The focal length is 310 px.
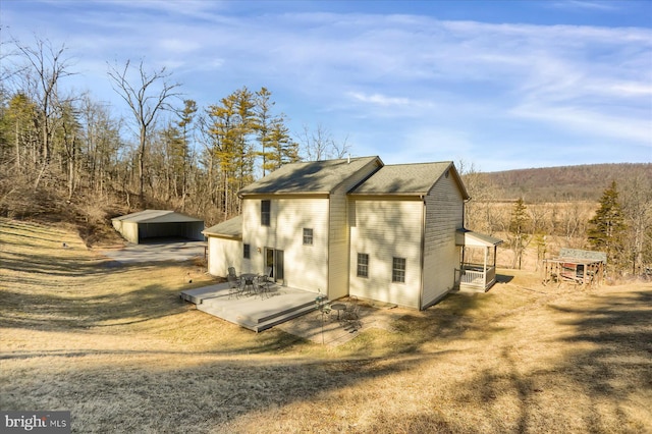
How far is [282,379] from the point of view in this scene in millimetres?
6562

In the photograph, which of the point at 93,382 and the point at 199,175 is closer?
the point at 93,382

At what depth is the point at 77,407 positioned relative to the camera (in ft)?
15.6

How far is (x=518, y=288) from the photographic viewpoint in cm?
1742

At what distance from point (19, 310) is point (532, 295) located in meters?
21.4

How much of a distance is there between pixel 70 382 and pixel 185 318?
7.12 meters

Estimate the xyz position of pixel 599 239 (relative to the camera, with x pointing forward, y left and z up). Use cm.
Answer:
(3203, -2815, -236)

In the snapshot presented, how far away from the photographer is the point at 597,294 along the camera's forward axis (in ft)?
48.0

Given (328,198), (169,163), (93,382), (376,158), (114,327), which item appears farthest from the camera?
(169,163)

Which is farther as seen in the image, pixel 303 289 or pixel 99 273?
pixel 99 273

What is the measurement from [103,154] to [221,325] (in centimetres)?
4870

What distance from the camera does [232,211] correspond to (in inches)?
1805

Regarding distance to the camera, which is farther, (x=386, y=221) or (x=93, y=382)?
(x=386, y=221)

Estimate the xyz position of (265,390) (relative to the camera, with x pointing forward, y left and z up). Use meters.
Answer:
(5.96, 1.16, -3.33)

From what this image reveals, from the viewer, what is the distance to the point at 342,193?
15.2 m

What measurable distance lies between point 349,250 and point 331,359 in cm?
736

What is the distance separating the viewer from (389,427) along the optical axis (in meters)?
4.92

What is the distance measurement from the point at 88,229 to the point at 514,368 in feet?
126

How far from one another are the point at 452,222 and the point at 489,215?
1109 inches

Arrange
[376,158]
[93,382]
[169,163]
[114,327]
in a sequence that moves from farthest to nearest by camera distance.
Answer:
[169,163] → [376,158] → [114,327] → [93,382]

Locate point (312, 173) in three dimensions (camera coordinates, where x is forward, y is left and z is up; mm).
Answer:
(17578, 777, 2446)

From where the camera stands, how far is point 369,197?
14.9 metres

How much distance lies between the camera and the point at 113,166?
50.9m
